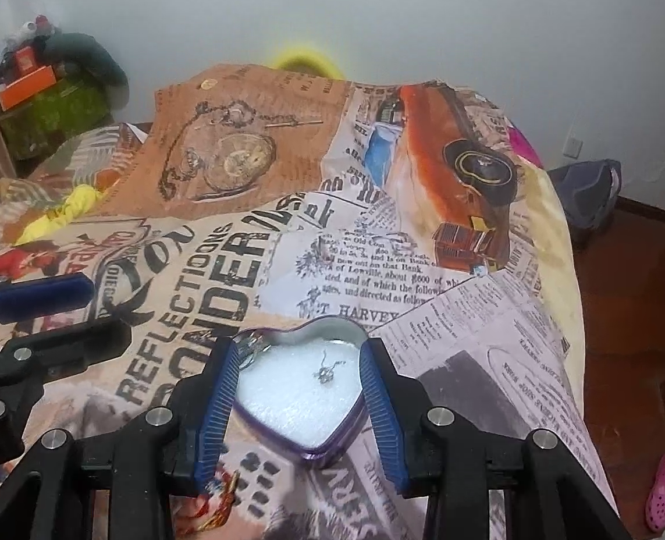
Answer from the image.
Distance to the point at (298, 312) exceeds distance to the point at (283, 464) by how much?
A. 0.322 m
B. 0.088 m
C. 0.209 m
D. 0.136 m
B
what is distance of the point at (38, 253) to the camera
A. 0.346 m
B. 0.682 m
A
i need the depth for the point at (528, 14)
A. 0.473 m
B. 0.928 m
B
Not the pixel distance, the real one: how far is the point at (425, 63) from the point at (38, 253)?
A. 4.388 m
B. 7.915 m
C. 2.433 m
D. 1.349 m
D
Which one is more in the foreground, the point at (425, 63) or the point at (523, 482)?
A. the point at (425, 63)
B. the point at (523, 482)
B
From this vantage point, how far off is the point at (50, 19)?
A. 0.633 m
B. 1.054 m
B
